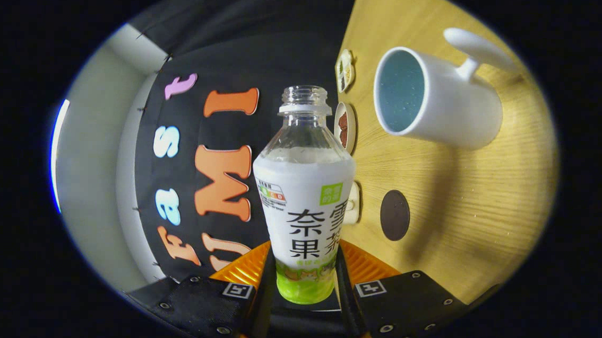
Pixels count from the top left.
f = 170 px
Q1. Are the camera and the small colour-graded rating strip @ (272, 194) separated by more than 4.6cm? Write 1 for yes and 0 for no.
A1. 1

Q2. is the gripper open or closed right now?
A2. closed around a bottle

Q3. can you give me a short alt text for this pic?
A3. fisheye view of a gripper with a plastic drink bottle, near a mug on a wooden surface and colourful letters on black.

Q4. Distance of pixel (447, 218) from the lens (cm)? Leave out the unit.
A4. 11.4

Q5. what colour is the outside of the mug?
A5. the outside of the mug is white.

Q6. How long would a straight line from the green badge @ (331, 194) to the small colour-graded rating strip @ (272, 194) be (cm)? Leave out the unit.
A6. 3.0

